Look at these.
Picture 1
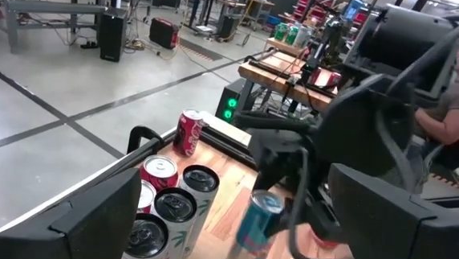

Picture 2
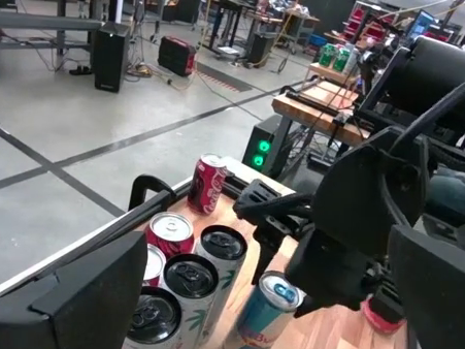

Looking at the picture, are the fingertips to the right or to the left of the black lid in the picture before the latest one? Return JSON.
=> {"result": "right"}
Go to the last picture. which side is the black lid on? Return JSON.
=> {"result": "left"}
